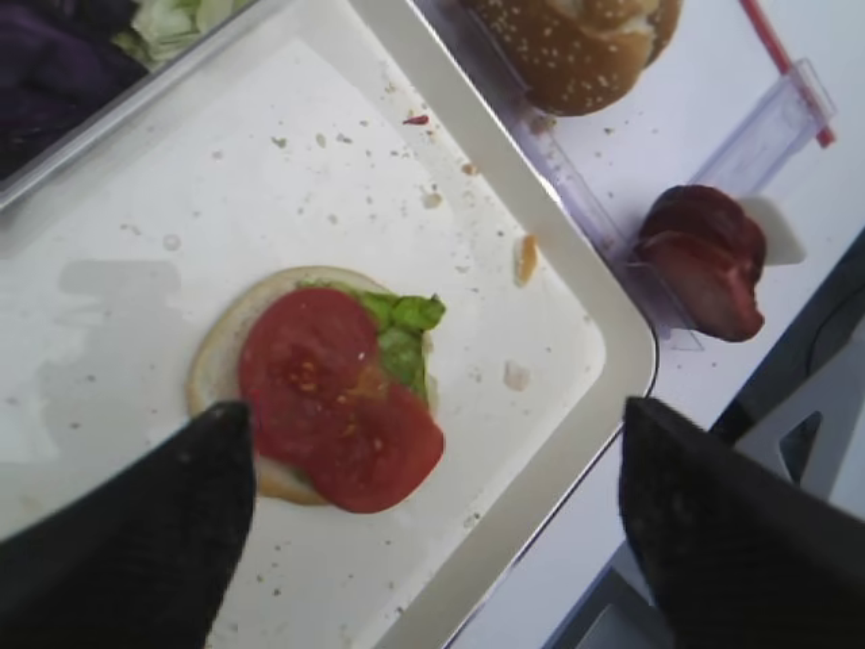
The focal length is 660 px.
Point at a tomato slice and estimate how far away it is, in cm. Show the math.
Position in the image: (331, 415)
Edges: (268, 310), (390, 506)
Size in pixels = √((390 − 268)² + (506 − 310)²) = 231 px
Real size ≈ 8.4 cm
Depth = focal length × real size ÷ size in pixels = 660 × 8.4 ÷ 231 = 24.0 cm
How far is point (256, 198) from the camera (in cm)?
25.0
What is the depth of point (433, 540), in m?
0.281
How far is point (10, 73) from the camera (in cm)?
19.3
